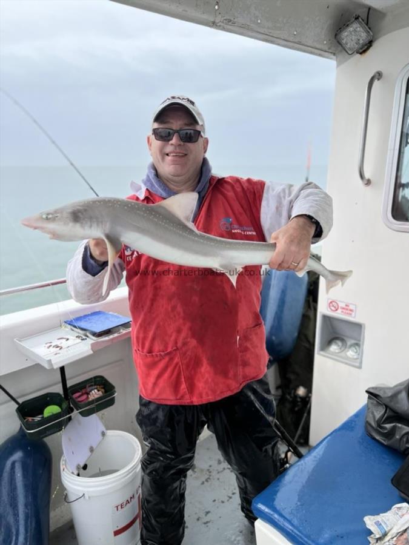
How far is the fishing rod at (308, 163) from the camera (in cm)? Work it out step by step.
Opposite edges: (309, 145), (307, 181)
Physical size ≈ 35.9 cm
Size in pixels = √((309 − 307)² + (181 − 145)²) = 36 px
Focal length ≈ 380 px
Distance = focal length × physical size / size in pixels = 380 × 35.9 / 36 = 378.9 cm
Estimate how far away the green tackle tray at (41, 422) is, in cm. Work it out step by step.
Opposite edges: (20, 424), (69, 406)
Physical size ≈ 26.2 cm
Size in pixels = √((69 − 20)² + (424 − 406)²) = 52 px
Distance = focal length × physical size / size in pixels = 380 × 26.2 / 52 = 191.5 cm
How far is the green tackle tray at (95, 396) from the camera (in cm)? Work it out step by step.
Opposite edges: (70, 404), (115, 387)
Physical size ≈ 24.7 cm
Size in pixels = √((115 − 70)² + (404 − 387)²) = 48 px
Distance = focal length × physical size / size in pixels = 380 × 24.7 / 48 = 195.5 cm
